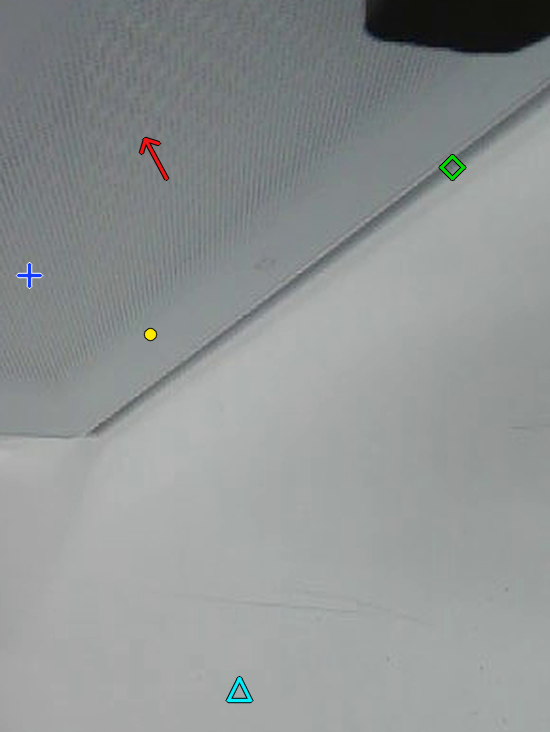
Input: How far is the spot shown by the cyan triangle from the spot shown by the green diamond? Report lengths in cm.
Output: 27 cm
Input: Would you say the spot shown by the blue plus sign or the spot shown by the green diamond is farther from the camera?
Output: the spot shown by the green diamond
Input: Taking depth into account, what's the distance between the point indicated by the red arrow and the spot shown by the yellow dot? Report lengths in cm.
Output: 15 cm
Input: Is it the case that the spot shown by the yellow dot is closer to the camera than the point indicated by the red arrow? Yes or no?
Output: no
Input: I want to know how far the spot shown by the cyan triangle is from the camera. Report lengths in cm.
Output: 46 cm
